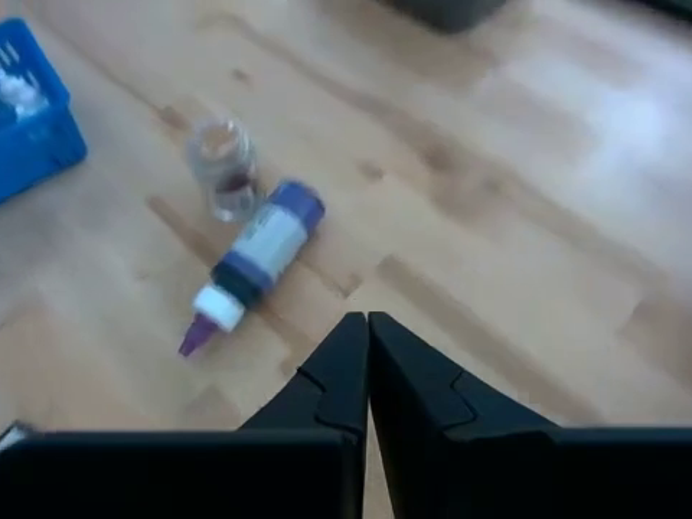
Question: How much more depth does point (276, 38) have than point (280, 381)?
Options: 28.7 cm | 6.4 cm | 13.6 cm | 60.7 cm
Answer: 13.6 cm

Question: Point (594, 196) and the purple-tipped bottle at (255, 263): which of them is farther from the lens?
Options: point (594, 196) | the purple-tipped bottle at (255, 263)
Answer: point (594, 196)

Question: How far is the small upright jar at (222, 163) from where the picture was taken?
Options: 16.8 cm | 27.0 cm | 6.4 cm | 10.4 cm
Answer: 27.0 cm

